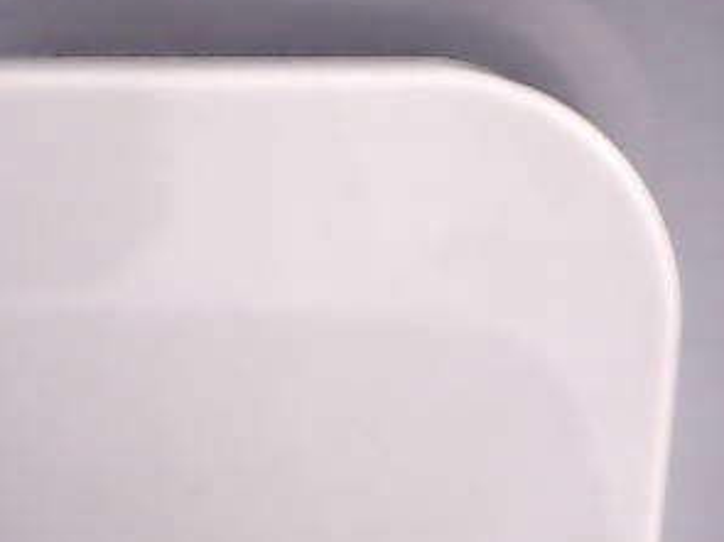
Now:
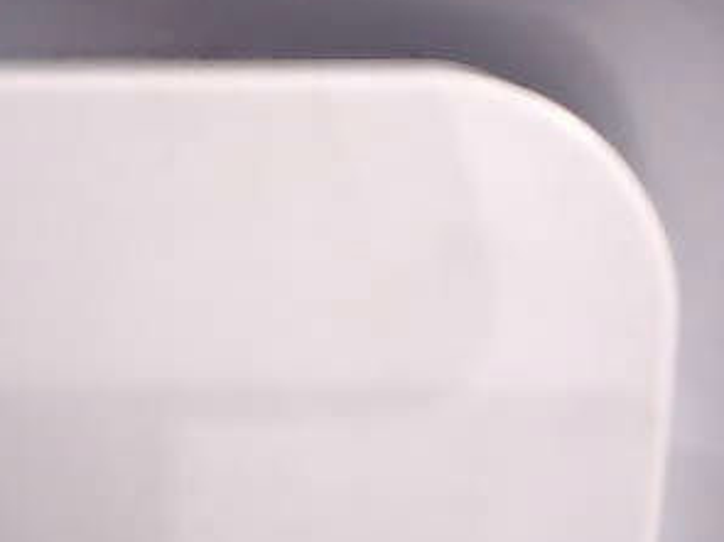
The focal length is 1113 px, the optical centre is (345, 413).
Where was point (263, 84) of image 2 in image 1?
moved
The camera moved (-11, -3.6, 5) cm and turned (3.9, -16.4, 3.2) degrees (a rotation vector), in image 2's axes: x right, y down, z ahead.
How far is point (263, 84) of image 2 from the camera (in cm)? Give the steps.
Same point in image 1: it moved, so can't triangulate
Depth ≈ 6.6 cm
